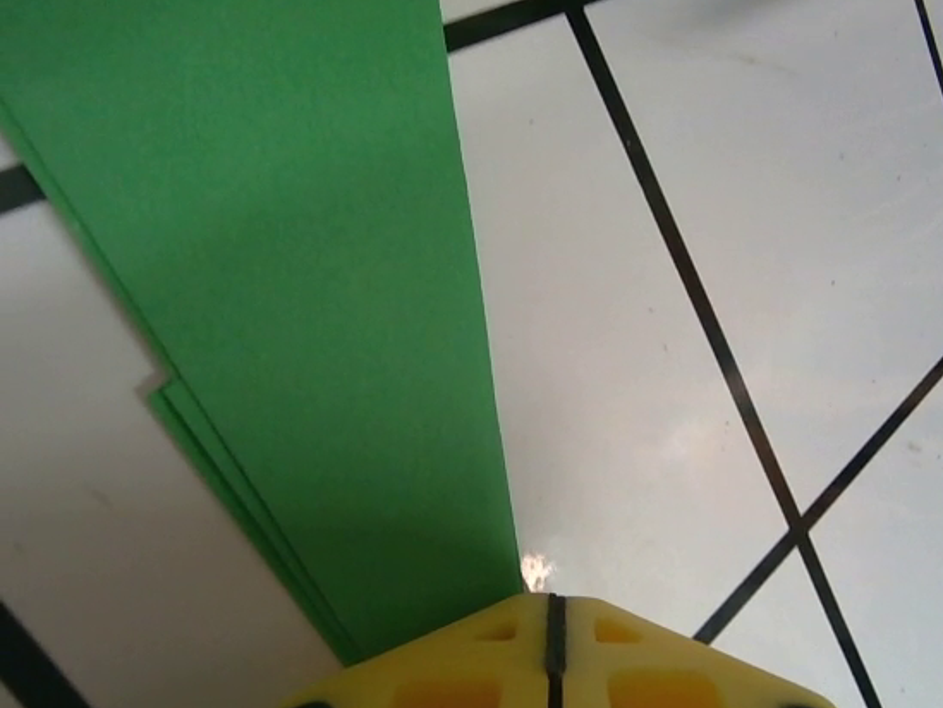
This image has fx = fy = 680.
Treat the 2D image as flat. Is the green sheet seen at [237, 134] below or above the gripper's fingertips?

above

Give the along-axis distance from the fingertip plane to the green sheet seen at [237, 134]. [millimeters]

about 11 mm

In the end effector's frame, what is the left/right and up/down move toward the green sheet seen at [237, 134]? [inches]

left: 1.4 in, then up: 2.5 in

